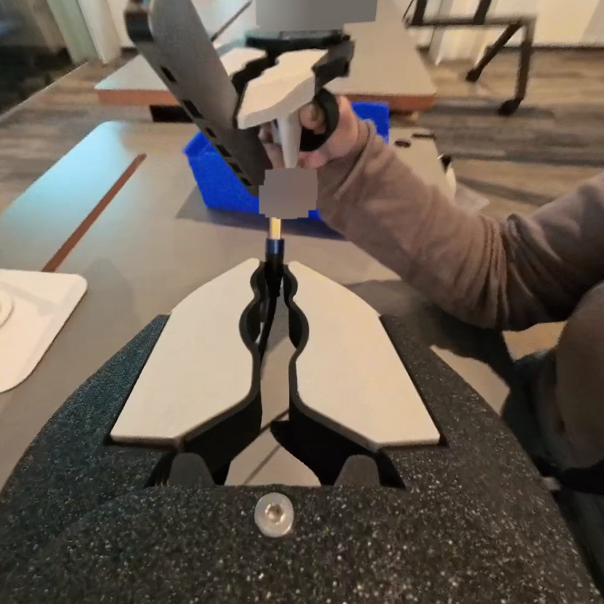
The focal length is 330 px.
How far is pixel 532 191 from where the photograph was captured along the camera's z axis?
5.970 ft

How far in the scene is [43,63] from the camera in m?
2.922

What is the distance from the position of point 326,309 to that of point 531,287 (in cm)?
31.3

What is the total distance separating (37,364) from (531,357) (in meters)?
0.555

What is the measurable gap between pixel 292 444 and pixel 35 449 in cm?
27.3

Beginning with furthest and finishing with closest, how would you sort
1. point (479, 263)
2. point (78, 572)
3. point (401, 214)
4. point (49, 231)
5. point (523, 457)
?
point (49, 231), point (479, 263), point (401, 214), point (523, 457), point (78, 572)

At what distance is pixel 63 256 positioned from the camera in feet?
1.472

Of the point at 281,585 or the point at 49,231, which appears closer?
the point at 281,585

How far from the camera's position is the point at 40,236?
1.559ft

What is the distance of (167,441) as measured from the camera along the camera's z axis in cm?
6.1

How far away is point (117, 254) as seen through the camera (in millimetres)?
456

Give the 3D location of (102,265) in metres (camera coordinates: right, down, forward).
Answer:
(-0.286, -0.054, 0.443)

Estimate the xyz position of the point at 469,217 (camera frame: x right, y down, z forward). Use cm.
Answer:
(16.1, -8.4, 33.3)

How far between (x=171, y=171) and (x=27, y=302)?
341 millimetres

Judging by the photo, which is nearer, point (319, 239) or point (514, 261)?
point (514, 261)

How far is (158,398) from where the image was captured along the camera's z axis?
0.069 m

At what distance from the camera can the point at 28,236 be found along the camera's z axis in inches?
18.68

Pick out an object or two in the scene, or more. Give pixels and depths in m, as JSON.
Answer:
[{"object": "hub", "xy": [192, 67], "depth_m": 0.117}, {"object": "blue bin", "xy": [217, 173], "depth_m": 0.465}, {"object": "grey table", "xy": [137, 236], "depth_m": 0.482}]
